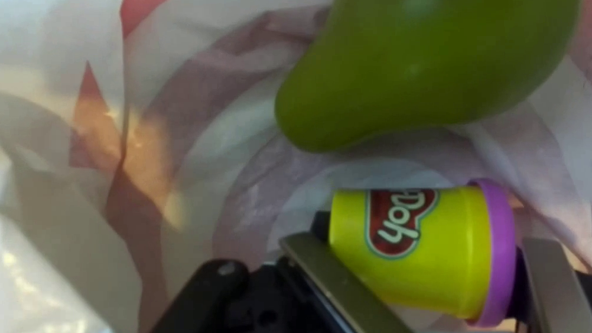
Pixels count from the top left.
Input: What's the range from the camera to the spot at pixel [481, 71]?
[A] 3 in
[B] 4 in
Output: B
Input: What's the camera depth reading for the spot at pixel [499, 0]?
[A] 9 in
[B] 13 in
[C] 6 in
[D] 4 in
Output: D
Input: how far away is the spot at pixel [89, 273] from the camera in this shot
[A] 5 in
[B] 10 in
Output: A
Input: I'm wondering how far the spot at pixel [377, 93] is from the spot at pixel [554, 28].
[A] 2 in
[B] 1 in
Output: A
Input: How far away does the spot at pixel [377, 93] sit from the point where this was shot?
[A] 5 in
[B] 2 in
[C] 19 in
[D] 10 in
Output: A
